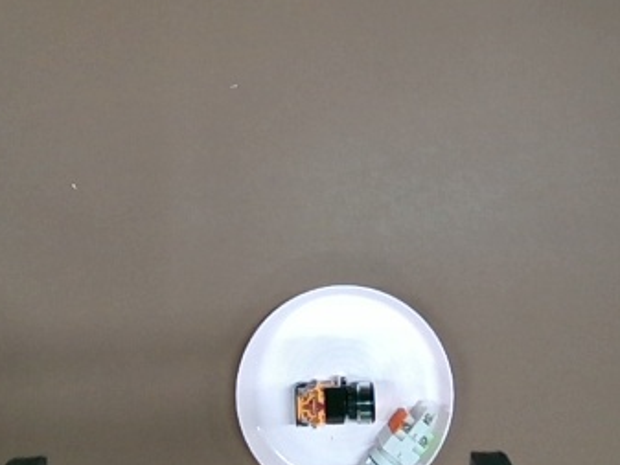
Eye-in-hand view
the spot at (x=234, y=67) camera range = 637 mm.
camera-to-spot at (x=418, y=427) distance = 589 mm.
straight-line distance the spot at (x=401, y=217) to the spot at (x=381, y=164) = 51 mm.
the spot at (x=401, y=217) depth (from camera) = 632 mm.
the spot at (x=571, y=118) depth = 637 mm.
the spot at (x=418, y=427) distance from the spot at (x=571, y=118) = 304 mm.
the spot at (x=321, y=304) depth (from camera) = 624 mm.
Distance (the spot at (x=321, y=304), the spot at (x=234, y=67)) = 226 mm.
